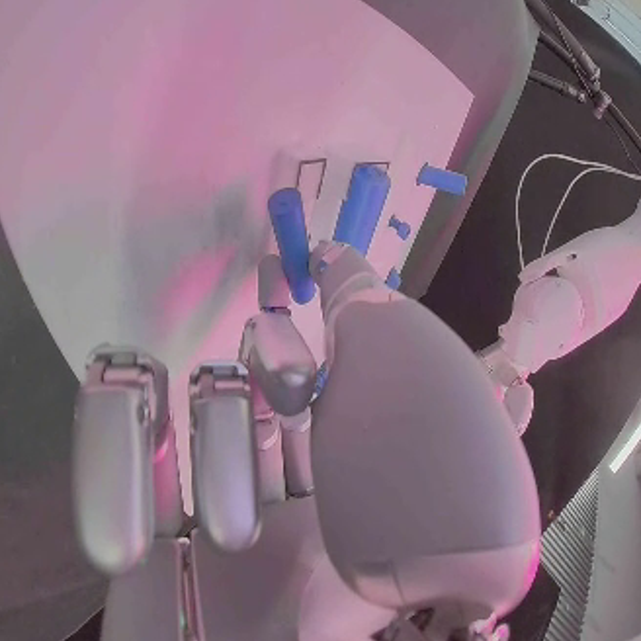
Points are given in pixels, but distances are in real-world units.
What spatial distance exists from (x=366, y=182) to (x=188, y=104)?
0.094m

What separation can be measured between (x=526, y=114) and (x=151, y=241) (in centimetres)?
74.5

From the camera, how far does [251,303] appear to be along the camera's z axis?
160 millimetres

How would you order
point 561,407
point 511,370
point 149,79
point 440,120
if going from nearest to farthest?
1. point 149,79
2. point 440,120
3. point 511,370
4. point 561,407

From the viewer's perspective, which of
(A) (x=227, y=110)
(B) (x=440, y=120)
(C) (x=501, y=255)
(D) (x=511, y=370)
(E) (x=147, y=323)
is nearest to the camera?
(A) (x=227, y=110)

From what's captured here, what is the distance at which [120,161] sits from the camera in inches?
2.59

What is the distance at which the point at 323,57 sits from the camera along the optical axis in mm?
99

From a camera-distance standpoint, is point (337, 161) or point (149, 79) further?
point (337, 161)

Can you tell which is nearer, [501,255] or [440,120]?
[440,120]

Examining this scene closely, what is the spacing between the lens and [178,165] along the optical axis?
0.083 metres

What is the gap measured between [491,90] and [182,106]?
1.338 ft

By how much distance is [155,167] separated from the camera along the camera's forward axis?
7.7 centimetres

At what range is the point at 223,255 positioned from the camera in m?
0.124

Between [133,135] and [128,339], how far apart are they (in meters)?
0.071

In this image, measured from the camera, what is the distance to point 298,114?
0.109 meters

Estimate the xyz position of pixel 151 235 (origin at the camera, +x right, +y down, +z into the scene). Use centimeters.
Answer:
(-6.6, -2.7, 8.9)

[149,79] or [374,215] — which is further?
[374,215]

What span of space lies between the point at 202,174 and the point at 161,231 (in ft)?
0.079

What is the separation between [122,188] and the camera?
0.071 metres

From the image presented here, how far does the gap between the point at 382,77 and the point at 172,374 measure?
0.186 metres

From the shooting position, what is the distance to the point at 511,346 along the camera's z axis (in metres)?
0.303

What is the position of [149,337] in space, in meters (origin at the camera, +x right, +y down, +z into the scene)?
(-0.082, 0.006, 0.111)

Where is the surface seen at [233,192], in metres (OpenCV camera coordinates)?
(-0.039, -0.046, 0.109)
